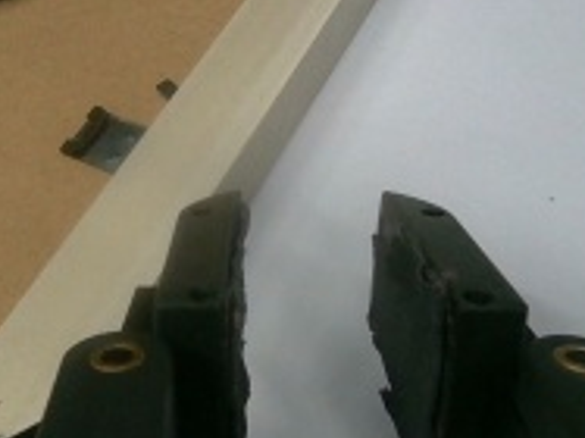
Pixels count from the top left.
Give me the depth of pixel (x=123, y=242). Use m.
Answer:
0.121 meters
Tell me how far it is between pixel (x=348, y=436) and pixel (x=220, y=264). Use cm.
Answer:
6.5 centimeters
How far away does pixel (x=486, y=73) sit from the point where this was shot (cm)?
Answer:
17.6 centimeters
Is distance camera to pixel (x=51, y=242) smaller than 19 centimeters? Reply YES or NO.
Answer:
YES
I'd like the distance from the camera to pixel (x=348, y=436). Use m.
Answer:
0.130 meters
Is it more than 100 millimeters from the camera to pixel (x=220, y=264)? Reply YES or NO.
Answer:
NO
